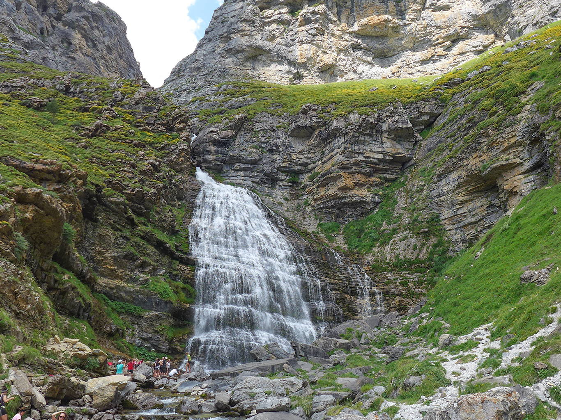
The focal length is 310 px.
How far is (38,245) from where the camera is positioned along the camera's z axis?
15.4 m

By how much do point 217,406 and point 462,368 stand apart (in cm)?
875

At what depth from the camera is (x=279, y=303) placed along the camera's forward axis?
25.5 m

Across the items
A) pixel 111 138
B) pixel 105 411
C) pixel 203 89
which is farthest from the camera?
pixel 203 89

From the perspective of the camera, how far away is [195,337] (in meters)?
20.8

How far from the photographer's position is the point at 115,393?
36.7 feet

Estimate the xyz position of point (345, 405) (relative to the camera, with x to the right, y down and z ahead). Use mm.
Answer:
(2228, 6685, 10766)

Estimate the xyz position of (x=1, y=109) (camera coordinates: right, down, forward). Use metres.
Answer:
(-23.63, -8.55, 26.67)

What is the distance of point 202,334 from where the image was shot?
69.5 feet

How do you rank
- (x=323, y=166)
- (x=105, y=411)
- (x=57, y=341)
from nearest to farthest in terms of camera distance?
1. (x=105, y=411)
2. (x=57, y=341)
3. (x=323, y=166)

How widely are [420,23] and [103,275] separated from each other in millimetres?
80437

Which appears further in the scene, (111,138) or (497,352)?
(111,138)

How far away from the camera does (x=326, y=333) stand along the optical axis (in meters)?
23.9

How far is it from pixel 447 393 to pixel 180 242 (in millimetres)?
23003

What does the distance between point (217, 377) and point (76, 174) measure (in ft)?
49.5

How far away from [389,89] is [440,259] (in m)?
33.7

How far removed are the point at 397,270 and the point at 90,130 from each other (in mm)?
34890

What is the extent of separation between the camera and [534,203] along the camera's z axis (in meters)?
18.2

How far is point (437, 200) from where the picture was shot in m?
31.5

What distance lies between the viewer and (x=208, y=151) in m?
47.5

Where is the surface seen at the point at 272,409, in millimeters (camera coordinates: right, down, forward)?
(-297, 7058, 11109)

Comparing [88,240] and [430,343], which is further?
[88,240]

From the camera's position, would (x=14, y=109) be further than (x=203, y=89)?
No
